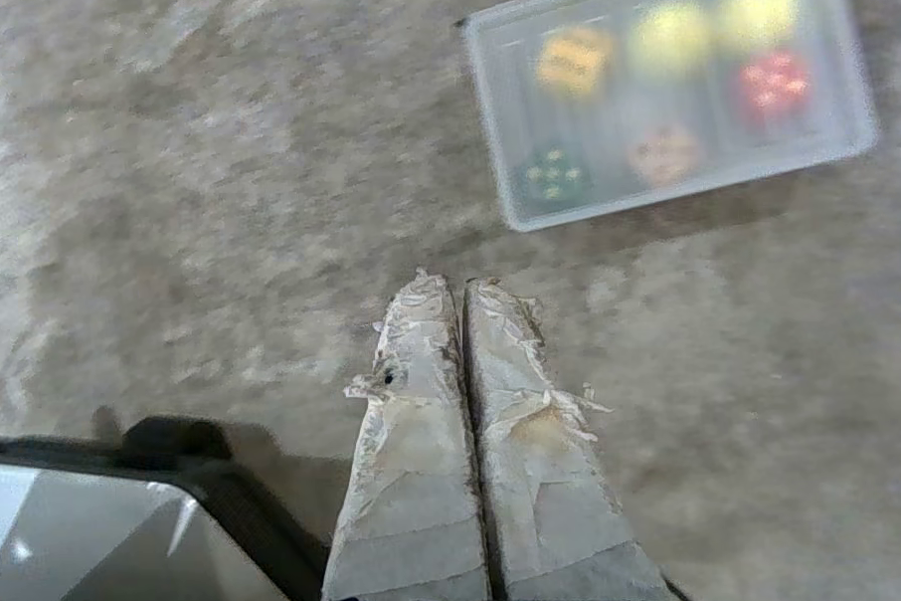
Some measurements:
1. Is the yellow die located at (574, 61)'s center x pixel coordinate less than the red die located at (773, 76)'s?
yes
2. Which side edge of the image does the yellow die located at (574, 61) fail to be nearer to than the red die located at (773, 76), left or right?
right
